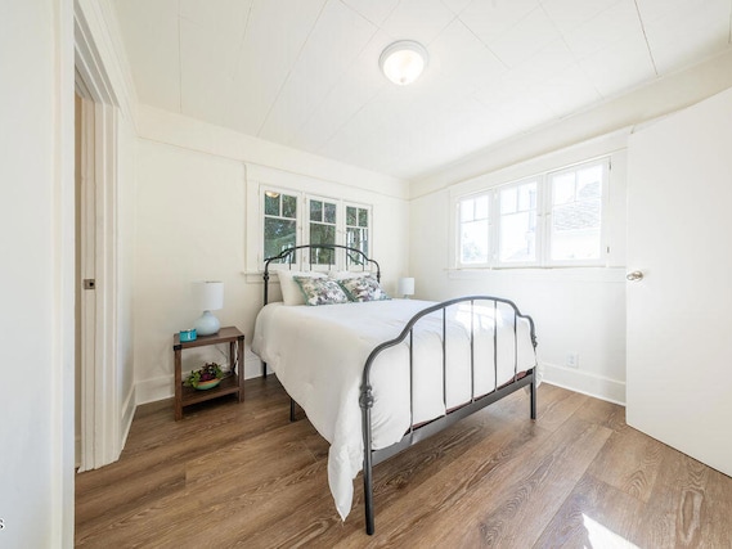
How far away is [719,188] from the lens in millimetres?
1527

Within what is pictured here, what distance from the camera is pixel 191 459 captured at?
4.93 ft

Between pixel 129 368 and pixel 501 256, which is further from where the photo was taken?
pixel 501 256

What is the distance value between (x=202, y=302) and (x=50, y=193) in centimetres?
145

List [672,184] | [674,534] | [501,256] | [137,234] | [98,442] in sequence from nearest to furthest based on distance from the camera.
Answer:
[674,534], [98,442], [672,184], [137,234], [501,256]

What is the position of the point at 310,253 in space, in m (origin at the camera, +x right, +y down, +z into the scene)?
(-0.66, -0.24, 3.10)

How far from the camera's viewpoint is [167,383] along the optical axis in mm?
2232

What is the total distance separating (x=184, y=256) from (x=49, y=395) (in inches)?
71.1

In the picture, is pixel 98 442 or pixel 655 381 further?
pixel 655 381

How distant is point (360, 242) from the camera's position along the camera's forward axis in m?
3.58

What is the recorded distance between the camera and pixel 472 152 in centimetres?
312

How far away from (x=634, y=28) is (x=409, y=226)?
107 inches

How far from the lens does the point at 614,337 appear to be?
2239mm

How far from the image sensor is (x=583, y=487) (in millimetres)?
1378

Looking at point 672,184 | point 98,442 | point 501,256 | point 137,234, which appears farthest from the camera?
point 501,256

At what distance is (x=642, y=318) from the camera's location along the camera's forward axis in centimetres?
183

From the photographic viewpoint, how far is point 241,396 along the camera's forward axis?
2163 mm

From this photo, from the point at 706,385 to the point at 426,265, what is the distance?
102 inches

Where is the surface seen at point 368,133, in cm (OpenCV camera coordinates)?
(1, -141, 266)

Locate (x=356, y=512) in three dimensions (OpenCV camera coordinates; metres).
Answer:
(-0.05, 1.08, 1.22)

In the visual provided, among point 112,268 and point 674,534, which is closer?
point 674,534

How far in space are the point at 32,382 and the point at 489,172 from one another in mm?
3606

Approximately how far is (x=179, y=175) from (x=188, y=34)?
3.66 ft
